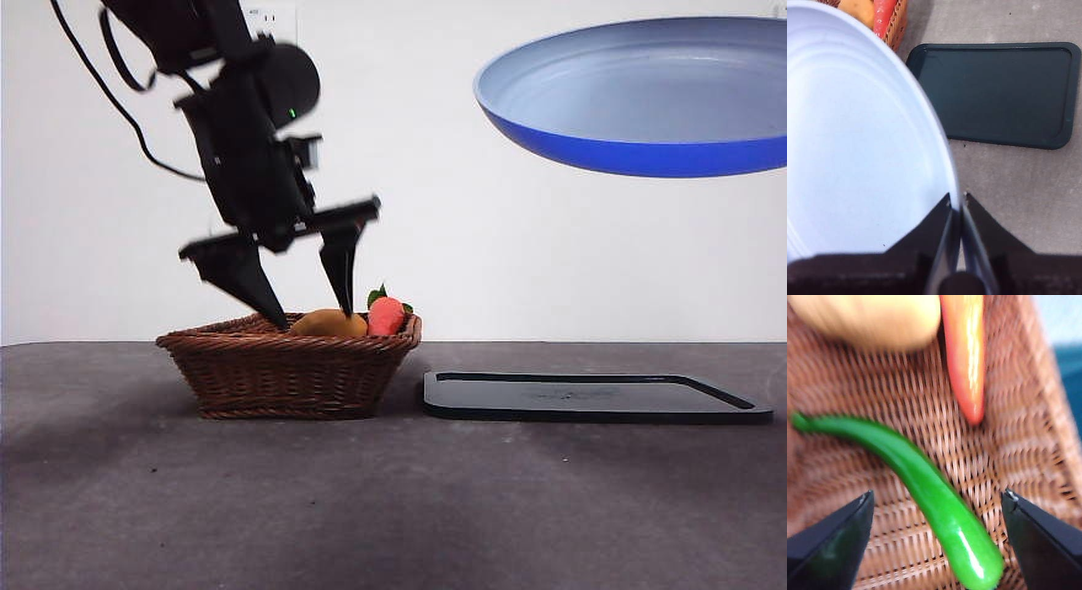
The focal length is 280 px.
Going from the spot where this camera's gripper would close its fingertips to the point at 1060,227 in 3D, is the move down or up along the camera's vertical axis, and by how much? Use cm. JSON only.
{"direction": "down", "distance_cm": 6.0}

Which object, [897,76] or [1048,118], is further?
[1048,118]

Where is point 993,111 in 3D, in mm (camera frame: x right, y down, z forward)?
(82, -52, 383)

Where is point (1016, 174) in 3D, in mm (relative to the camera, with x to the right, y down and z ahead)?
(103, 34, 340)

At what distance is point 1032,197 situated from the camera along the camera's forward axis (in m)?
0.32

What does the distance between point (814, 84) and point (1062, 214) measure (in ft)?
0.91

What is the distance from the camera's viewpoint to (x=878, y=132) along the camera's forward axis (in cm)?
16.1

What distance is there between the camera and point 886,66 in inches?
5.58

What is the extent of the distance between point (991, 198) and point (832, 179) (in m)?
0.21

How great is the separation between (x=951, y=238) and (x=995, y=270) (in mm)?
47

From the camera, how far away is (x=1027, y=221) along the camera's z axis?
1.033ft

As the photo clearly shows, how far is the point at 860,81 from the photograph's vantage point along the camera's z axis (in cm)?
15.8

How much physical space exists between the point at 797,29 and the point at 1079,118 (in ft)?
1.04

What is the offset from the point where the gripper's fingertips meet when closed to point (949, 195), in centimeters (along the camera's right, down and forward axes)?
(-0.5, -0.8, 0.0)

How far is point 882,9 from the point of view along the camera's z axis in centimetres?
45.2

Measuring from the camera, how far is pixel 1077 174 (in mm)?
316

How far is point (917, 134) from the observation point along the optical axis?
14.7 centimetres

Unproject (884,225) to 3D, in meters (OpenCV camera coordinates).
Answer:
(-0.030, 0.047, 0.171)

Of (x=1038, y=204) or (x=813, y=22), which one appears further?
(x=1038, y=204)

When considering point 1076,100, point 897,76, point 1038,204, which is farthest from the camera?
point 1076,100

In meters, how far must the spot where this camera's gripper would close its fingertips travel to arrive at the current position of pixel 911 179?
0.04

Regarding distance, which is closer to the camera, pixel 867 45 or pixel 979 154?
pixel 867 45

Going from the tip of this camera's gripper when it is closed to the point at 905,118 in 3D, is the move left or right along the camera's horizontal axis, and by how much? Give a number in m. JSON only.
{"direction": "left", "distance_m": 0.027}

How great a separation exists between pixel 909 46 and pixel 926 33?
3.7 centimetres

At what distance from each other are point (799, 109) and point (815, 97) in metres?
0.02

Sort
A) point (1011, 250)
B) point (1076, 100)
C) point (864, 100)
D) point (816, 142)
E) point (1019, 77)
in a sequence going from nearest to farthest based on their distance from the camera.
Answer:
1. point (1011, 250)
2. point (864, 100)
3. point (816, 142)
4. point (1076, 100)
5. point (1019, 77)

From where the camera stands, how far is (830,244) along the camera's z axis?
0.19 m
